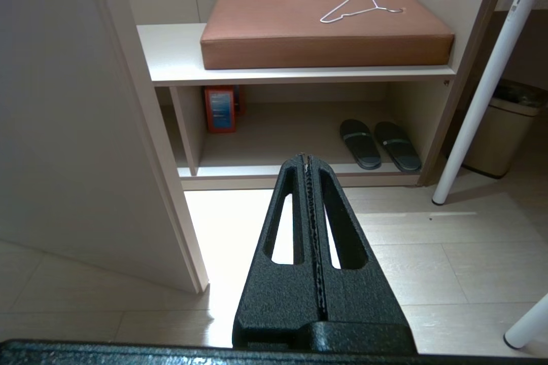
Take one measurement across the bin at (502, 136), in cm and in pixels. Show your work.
Real size ≈ 31.3 cm
Opposite edges: (485, 175), (526, 85)
Size in pixels = √((526 − 485)² + (175 − 85)²) = 99 px
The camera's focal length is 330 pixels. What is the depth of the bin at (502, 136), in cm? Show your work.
Distance = focal length × real size ÷ size in pixels = 330 × 31.3 ÷ 99 = 104.3 cm
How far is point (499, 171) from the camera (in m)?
1.13
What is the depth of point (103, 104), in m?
0.51
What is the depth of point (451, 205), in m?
1.05
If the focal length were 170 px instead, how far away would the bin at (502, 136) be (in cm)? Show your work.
Distance = focal length × real size ÷ size in pixels = 170 × 31.3 ÷ 99 = 53.7 cm
